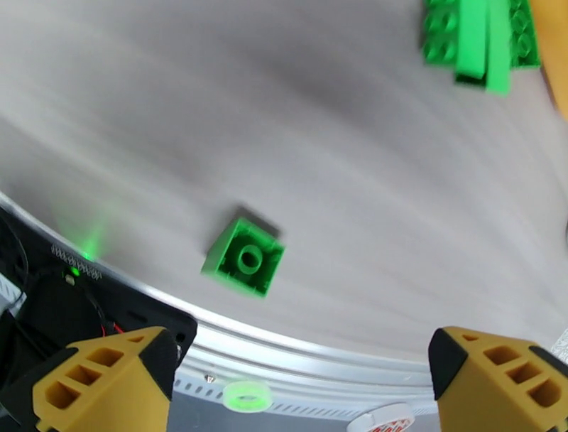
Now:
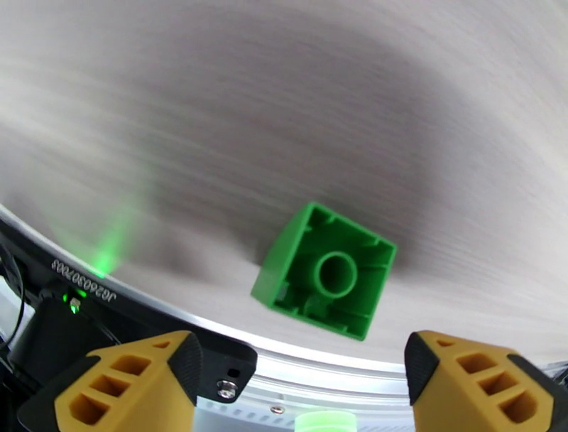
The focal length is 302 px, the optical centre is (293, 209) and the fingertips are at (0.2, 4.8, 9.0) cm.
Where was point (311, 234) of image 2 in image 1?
[236, 236]
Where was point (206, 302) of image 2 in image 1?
[167, 278]
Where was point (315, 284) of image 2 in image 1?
[238, 266]
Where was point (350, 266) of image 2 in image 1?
[258, 257]
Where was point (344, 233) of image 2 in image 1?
[254, 239]
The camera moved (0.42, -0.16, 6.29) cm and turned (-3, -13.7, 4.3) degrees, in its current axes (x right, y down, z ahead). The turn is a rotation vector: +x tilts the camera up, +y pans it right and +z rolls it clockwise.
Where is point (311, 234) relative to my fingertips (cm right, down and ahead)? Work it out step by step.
Match in image 1: (236, 236)
Lens distortion: small, but the shift is too small to rely on once the turn is undone
Depth ≈ 9.2 cm
Right of the camera = (x − centre x) × depth / focal length = (311 − 293) × 9.2 / 302 = 0.5 cm
Down from the camera = (y − centre y) × depth / focal length = (234 − 209) × 9.2 / 302 = 0.8 cm
Offset = (right, down, depth) − fingertips = (0.5, 0.8, 9.2) − (0.2, 4.8, 9.0) = (0.3, -4.0, 0.2) cm
Between the fingers? no
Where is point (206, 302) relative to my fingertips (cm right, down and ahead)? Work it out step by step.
Match in image 1: (167, 278)
Lens distortion: too large to triangulate
Depth ≈ 12.0 cm
Right of the camera ≈ -3.7 cm
Down from the camera ≈ 4.0 cm
Offset = (right, down, depth) − fingertips = (-3.7, 4.0, 12.0) − (0.2, 4.8, 9.0) = (-3.9, -0.8, 3.0) cm
Between the fingers? no
